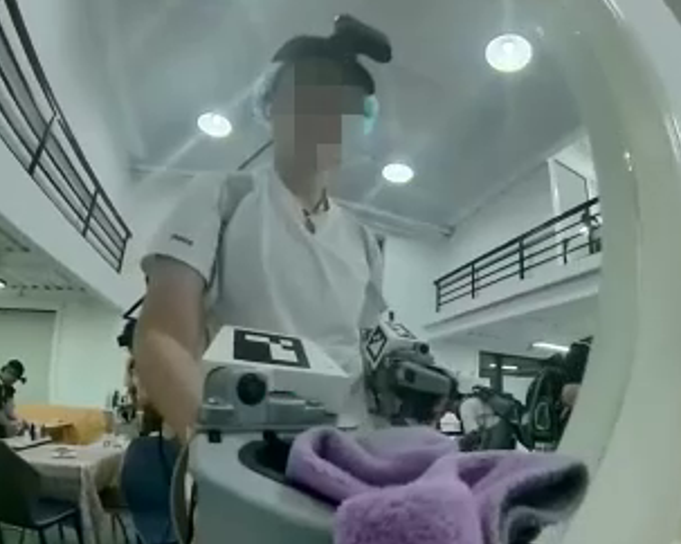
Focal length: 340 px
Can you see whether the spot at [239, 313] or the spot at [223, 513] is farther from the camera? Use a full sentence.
Comparing the spot at [239, 313] with the spot at [223, 513], the object at greater depth is the spot at [239, 313].
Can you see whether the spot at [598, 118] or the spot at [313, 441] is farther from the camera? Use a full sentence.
Comparing the spot at [598, 118] with the spot at [313, 441], the object at greater depth is the spot at [598, 118].
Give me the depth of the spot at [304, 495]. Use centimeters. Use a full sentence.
The spot at [304, 495] lies at roughly 10.9 cm from the camera.
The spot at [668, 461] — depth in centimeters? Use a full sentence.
The depth of the spot at [668, 461] is 10.1 cm.
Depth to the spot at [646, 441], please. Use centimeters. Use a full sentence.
The distance from the camera to the spot at [646, 441] comes out to 11.0 cm.
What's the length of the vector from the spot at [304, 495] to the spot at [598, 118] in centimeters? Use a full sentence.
The vector from the spot at [304, 495] to the spot at [598, 118] has a length of 31.5 cm.
